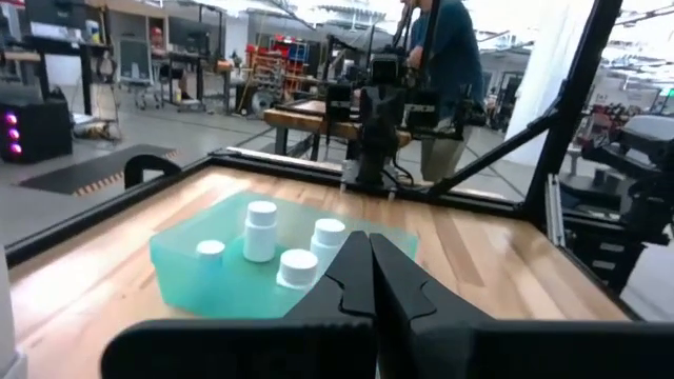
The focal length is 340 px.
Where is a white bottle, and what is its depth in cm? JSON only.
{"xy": [260, 219], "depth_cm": 42.8}
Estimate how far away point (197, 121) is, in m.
4.363
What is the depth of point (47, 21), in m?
3.015
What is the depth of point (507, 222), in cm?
71.9
